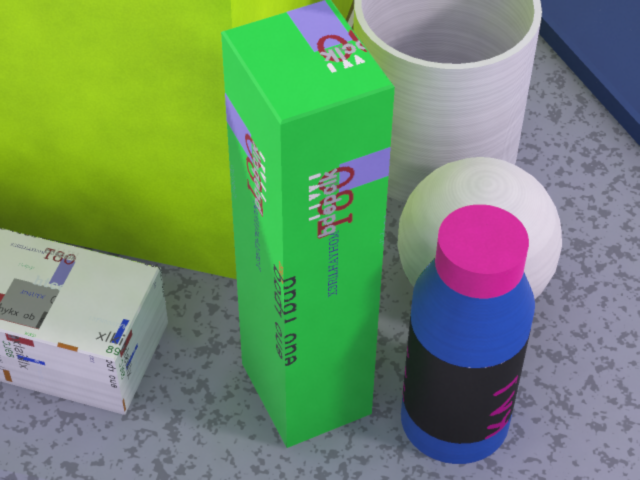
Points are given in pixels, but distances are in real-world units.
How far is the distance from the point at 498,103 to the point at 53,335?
0.668 feet

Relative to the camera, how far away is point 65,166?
1.767ft

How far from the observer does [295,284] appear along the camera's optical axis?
438mm

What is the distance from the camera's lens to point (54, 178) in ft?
1.792

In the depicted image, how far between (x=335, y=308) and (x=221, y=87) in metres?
0.091

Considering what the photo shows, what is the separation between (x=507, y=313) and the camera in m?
0.449

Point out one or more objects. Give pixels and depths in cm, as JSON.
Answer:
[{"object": "box", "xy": [308, 212], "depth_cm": 41.4}]

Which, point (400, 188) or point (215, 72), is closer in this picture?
point (215, 72)

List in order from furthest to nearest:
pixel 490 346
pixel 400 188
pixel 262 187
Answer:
pixel 400 188
pixel 490 346
pixel 262 187

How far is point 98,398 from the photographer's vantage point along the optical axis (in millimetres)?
519

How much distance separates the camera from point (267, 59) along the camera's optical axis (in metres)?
0.395

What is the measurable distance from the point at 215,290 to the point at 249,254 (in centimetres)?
10.2

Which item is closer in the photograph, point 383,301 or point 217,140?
point 217,140

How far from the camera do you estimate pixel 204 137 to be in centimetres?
50.4

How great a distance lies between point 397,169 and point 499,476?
0.146 metres

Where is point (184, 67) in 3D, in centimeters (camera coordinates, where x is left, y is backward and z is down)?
(4.8, -47.8, -6.2)

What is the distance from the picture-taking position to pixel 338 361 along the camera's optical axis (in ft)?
1.591

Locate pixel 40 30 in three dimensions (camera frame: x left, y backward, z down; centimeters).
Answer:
(10.1, -48.3, -7.6)
